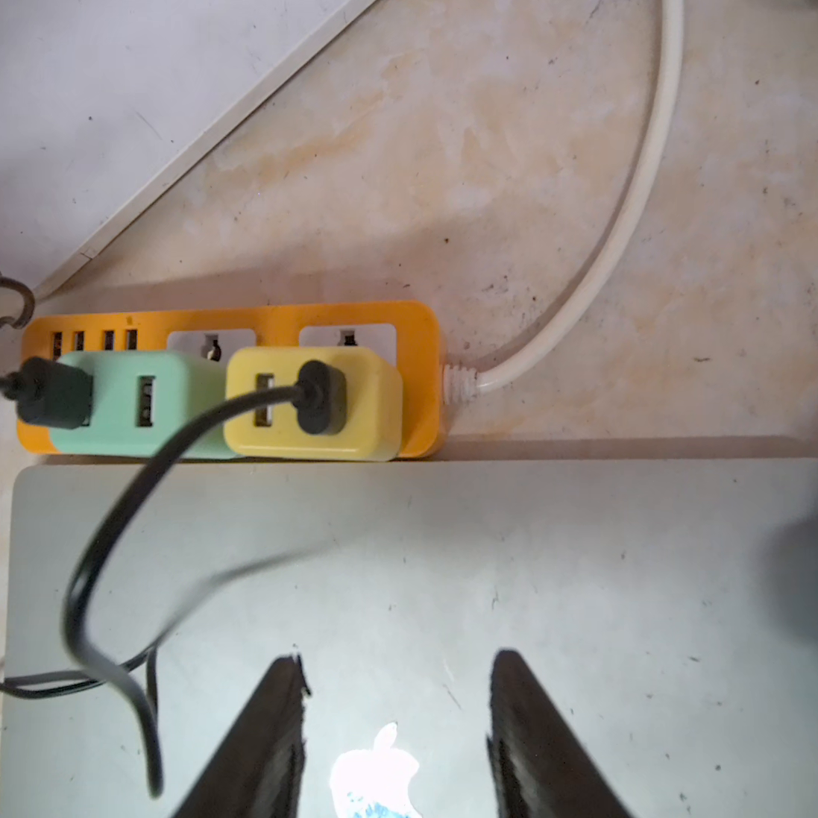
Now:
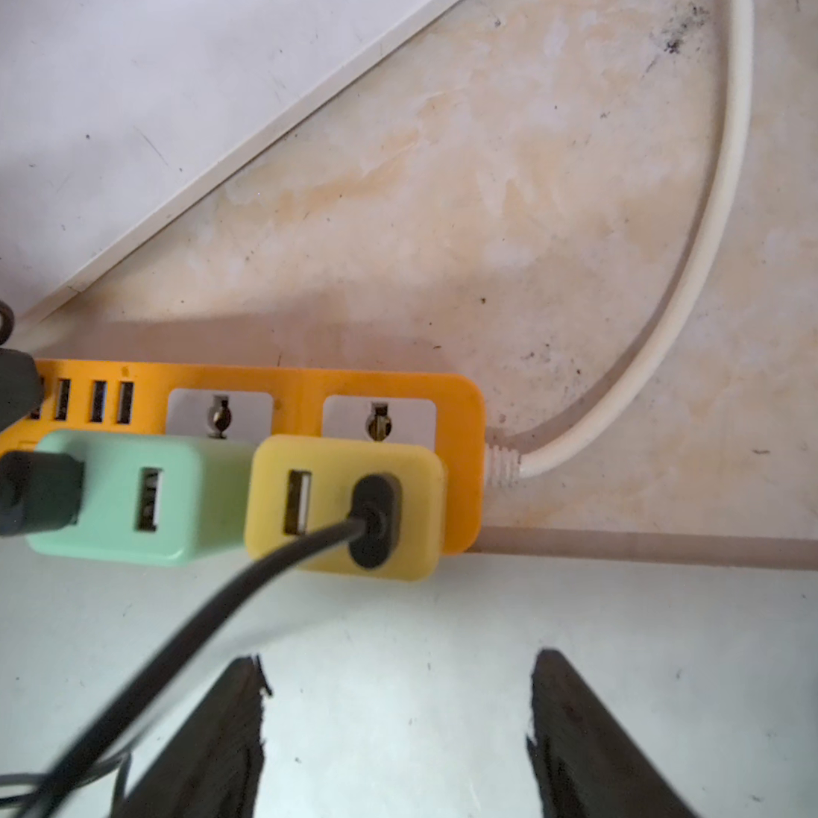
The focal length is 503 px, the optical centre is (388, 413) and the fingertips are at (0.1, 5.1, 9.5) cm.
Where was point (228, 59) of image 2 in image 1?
[206, 38]
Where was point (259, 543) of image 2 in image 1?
[236, 437]
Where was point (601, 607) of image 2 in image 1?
[553, 500]
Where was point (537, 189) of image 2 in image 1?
[492, 135]
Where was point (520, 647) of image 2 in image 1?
[482, 542]
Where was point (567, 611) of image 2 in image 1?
[523, 506]
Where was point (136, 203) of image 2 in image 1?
[135, 174]
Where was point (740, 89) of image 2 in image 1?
[673, 26]
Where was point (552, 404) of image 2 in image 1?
[511, 329]
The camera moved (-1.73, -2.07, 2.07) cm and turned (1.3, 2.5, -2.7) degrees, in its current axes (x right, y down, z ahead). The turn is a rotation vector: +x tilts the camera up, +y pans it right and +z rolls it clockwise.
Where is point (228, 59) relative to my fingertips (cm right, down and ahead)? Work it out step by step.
In image 1: (206, 38)
Lens distortion: small, but non-square pixels can throw off triangulation
Depth by eye ≈ 18.9 cm
Right of the camera ≈ -6.1 cm
Down from the camera ≈ -12.5 cm
From the fingertips = (right, down, depth) - fingertips = (-6.1, -12.5, 18.9) - (0.1, 5.1, 9.5) = (-6.2, -17.6, 9.4) cm
Between the fingers? no
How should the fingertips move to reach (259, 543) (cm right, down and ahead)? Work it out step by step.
In image 1: (236, 437)
Lens distortion: small
Without the rotation = (236, 437) rotated by (-1.3, -2.5, 2.7) degrees = (210, 441)
Shift in y = 441 - 543 = -102 px
Pixels from centre = 441 - 413 = 28 px
Depth = (focal length × move down - pixels from centre × move ahead) / shift = (503 × (-2.07) - 28 × 2.07) / (-102) = (-1041.21 - 57.96) / (-102) = -1099.17 / (-102) = 10.8 cm
Right of the camera ≈ -2.8 cm
Down from the camera ≈ 2.6 cm
From the fingertips = (right, down, depth) - fingertips = (-2.8, 2.6, 10.8) - (0.1, 5.1, 9.5) = (-2.9, -2.5, 1.3) cm
Between the fingers? no
